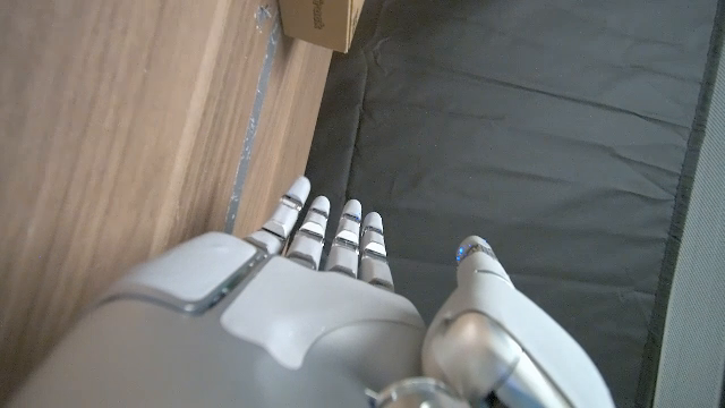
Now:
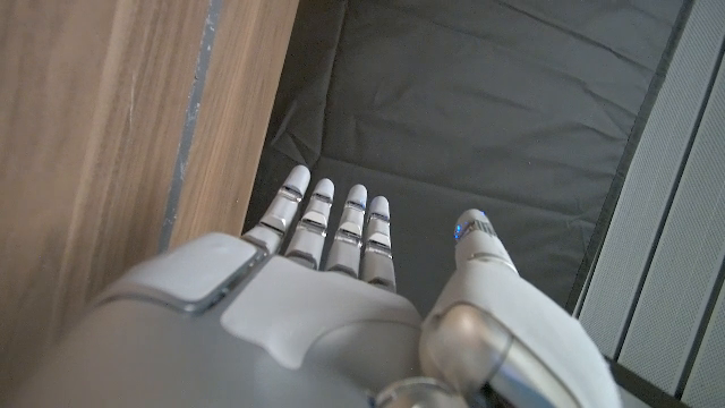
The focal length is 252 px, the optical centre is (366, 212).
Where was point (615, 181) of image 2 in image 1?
[669, 246]
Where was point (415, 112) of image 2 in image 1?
[435, 197]
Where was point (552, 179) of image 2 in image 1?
[593, 250]
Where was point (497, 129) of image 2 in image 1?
[524, 204]
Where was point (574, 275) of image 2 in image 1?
[641, 358]
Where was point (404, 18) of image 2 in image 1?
[417, 113]
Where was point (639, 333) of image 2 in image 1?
out of view
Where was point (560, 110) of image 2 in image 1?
[589, 178]
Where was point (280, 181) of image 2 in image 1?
hidden
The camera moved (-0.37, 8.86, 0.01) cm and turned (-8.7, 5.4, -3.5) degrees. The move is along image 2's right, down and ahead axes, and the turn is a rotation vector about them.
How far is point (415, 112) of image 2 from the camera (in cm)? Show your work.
Same point in image 1: (435, 197)
Lens distortion: small, but non-square pixels can throw off triangulation
Depth by eye ≈ 51.1 cm
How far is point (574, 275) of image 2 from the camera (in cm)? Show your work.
Same point in image 1: (641, 358)
Lens distortion: small, but non-square pixels can throw off triangulation
Depth by eye ≈ 64.0 cm
